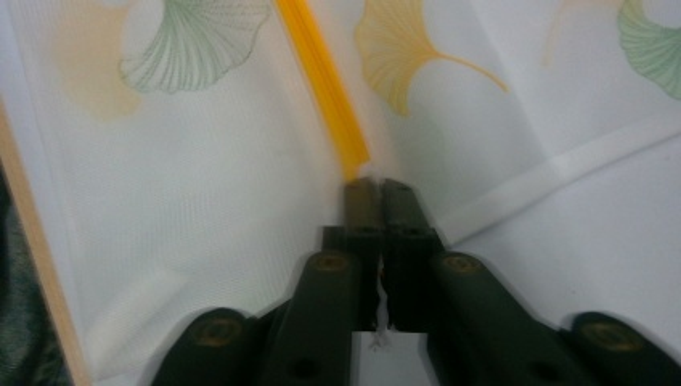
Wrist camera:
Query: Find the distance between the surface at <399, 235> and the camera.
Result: 7.6cm.
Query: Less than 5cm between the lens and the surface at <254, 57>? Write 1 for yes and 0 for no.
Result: 0
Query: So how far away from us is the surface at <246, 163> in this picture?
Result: 12.0cm.
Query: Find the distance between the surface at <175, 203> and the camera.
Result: 11.6cm.
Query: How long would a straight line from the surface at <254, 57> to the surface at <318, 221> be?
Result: 6.6cm.
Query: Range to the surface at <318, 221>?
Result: 10.0cm.
